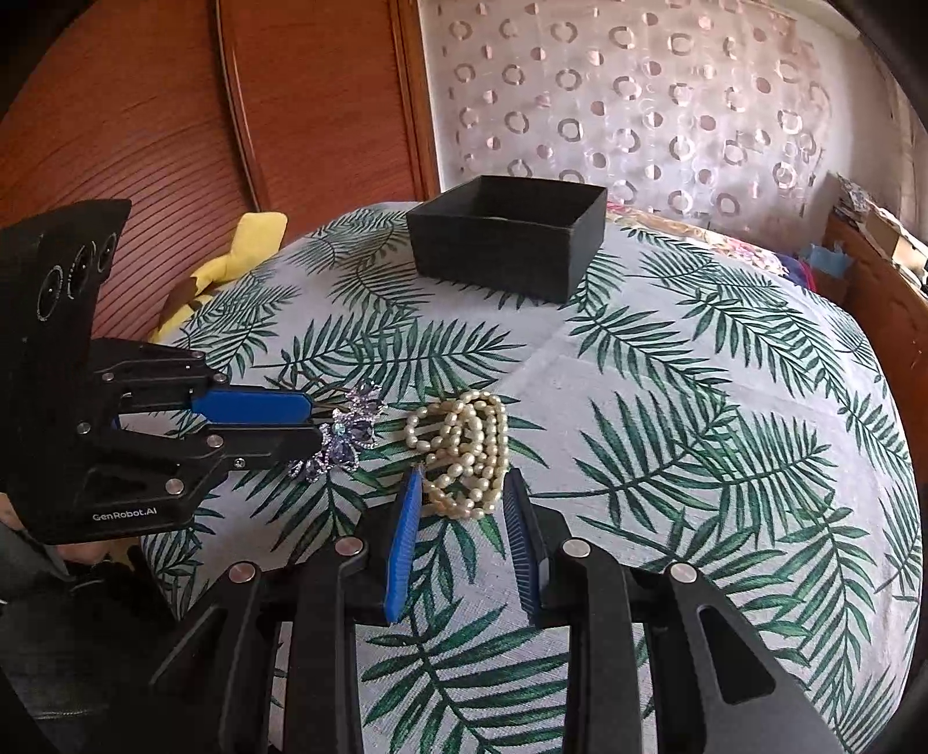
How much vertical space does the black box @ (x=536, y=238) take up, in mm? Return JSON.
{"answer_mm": 57}
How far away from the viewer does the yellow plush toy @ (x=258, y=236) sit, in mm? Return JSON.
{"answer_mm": 565}
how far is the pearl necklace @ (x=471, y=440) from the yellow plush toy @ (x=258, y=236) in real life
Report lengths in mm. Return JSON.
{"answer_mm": 654}
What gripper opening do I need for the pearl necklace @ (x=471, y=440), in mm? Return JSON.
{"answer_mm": 37}
